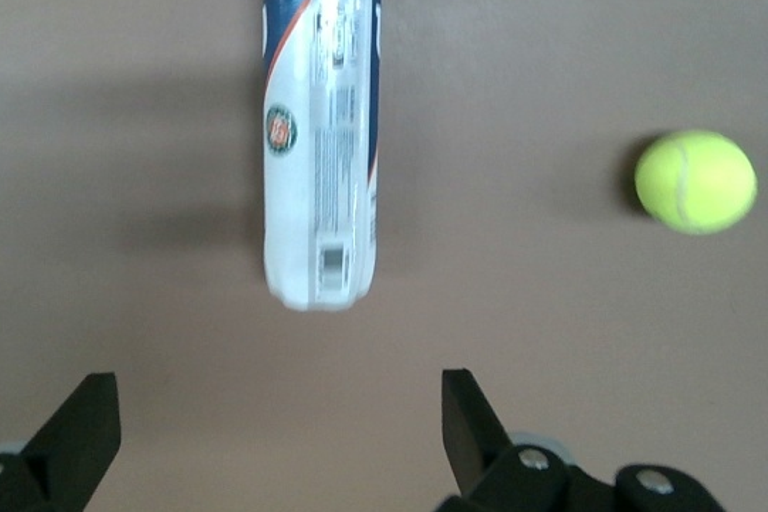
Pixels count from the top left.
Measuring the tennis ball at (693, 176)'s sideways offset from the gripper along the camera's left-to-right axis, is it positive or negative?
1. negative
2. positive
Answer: 2
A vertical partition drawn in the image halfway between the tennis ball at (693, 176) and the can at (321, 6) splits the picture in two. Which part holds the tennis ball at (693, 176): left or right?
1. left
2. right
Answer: 2
